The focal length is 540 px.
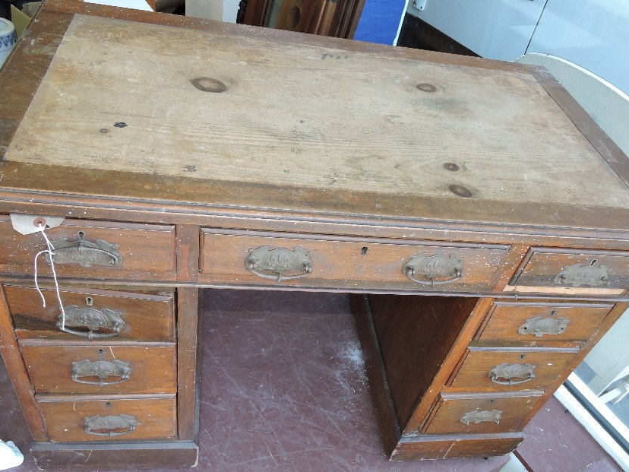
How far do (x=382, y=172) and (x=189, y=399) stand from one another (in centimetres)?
65

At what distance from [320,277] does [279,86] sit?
46 cm

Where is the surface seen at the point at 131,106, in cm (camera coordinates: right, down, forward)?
(-35, -24, 101)

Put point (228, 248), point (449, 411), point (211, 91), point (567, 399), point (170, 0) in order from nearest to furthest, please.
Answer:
point (228, 248)
point (211, 91)
point (449, 411)
point (567, 399)
point (170, 0)

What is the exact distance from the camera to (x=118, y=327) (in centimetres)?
102

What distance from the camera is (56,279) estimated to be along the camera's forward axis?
907mm

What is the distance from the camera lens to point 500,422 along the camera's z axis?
1394 millimetres

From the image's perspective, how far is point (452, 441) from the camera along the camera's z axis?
1.40m

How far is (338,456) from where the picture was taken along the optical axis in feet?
4.72

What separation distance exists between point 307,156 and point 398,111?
31cm

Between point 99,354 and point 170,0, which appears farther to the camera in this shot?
point 170,0

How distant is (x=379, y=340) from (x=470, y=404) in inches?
14.6

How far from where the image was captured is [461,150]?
1.11 m

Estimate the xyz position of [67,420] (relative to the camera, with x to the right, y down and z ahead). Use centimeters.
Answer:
(-54, 40, 117)

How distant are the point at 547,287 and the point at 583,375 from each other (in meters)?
0.88

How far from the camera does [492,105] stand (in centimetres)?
129

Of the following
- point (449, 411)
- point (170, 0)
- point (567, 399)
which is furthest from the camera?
point (170, 0)

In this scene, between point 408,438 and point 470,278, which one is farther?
point 408,438

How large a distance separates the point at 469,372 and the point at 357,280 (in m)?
0.45

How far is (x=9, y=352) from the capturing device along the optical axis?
1021 millimetres

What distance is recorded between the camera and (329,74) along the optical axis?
4.15 ft

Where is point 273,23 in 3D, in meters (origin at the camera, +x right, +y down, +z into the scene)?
(-0.21, -1.08, 2.72)

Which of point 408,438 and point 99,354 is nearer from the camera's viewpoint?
point 99,354
